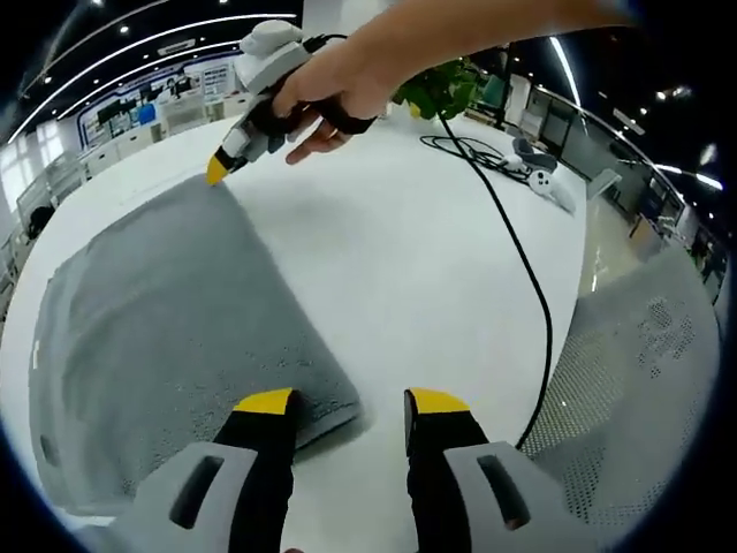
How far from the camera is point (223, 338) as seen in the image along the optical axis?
0.470 feet

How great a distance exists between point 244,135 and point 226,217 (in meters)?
0.092

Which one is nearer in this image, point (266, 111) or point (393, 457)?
point (393, 457)

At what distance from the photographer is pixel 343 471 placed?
0.102 meters

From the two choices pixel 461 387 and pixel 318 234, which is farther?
pixel 318 234

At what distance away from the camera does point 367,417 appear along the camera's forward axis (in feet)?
0.411

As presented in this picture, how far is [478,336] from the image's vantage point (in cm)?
16.9

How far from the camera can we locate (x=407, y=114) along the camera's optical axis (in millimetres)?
566

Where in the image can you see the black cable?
(530, 274)

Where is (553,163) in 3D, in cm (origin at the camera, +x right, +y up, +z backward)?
(54.4, 34.0, -46.8)

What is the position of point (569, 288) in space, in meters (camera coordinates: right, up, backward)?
(0.257, -0.007, -0.221)

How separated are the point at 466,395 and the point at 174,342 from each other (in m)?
0.206

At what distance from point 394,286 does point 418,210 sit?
13.3 cm

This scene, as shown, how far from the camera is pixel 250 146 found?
0.648 ft

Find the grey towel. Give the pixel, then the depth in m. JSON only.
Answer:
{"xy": [174, 312], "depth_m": 0.151}

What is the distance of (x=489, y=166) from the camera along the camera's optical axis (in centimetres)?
46.3

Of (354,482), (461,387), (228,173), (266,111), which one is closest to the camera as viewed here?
(354,482)

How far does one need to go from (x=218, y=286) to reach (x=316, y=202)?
152 millimetres

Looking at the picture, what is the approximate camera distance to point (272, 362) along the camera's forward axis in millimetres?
137
